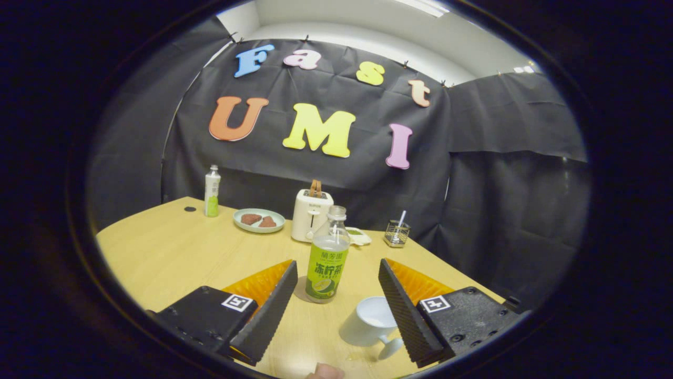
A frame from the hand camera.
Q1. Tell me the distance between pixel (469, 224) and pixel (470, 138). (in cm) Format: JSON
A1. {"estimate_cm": 68.2}

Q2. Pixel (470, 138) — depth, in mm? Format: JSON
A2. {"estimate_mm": 868}

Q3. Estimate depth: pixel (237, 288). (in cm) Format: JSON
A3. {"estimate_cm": 8.0}

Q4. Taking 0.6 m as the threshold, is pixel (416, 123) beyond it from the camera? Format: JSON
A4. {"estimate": true}

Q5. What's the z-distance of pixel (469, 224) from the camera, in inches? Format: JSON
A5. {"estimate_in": 32.8}

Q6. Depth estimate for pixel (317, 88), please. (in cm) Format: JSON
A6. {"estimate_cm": 79.3}

